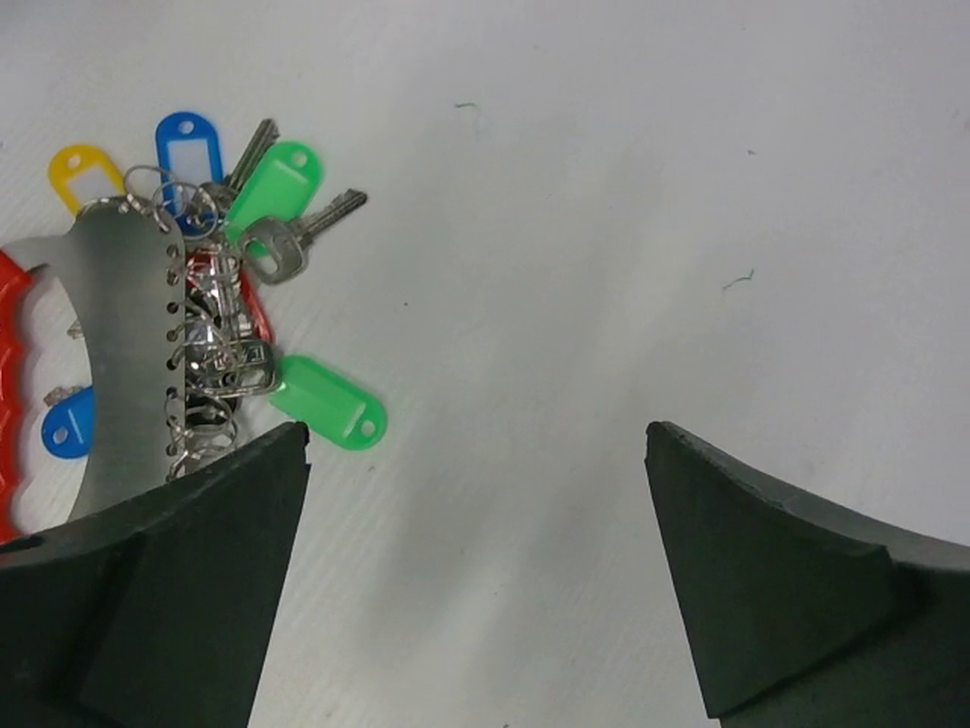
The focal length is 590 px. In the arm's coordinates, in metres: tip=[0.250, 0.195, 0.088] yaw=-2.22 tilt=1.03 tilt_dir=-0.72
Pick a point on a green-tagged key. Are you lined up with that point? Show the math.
Green-tagged key: pixel (314, 395)
Where the gripper would land if lowered straight down: (455, 438)
Gap right in the image ~ -0.053 m
Gap up in the image ~ 0.015 m
Image right, in the arm's axes = (cos(yaw), sin(yaw)) = (cos(-2.22), sin(-2.22)) = (-0.605, -0.797)
Image up, in the arm's axes = (-sin(yaw), cos(yaw)) = (0.797, -0.605)
Move = gap right * image right + gap up * image up = -0.053 * (-0.605, -0.797) + 0.015 * (0.797, -0.605) = (0.044, 0.033) m
New position = tip + move = (0.250, 0.195) + (0.044, 0.033) = (0.294, 0.228) m
Length of the move = sqrt(0.044**2 + 0.033**2) = 0.055 m
Lined up (within 0.02 m)? 0.055 >= 0.02, so no
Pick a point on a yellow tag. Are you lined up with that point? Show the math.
Yellow tag: pixel (82, 175)
Where the gripper would land if lowered straight down: (455, 438)
Gap right in the image ~ -0.142 m
Gap up in the image ~ 0.098 m
Image right, in the arm's axes = (cos(yaw), sin(yaw)) = (cos(-2.22), sin(-2.22)) = (-0.605, -0.797)
Image up, in the arm's axes = (-sin(yaw), cos(yaw)) = (0.797, -0.605)
Move = gap right * image right + gap up * image up = -0.142 * (-0.605, -0.797) + 0.098 * (0.797, -0.605) = (0.164, 0.054) m
New position = tip + move = (0.250, 0.195) + (0.164, 0.054) = (0.414, 0.249) m
Length of the move = sqrt(0.164**2 + 0.054**2) = 0.173 m
Lined up (within 0.02 m)? 0.173 >= 0.02, so no
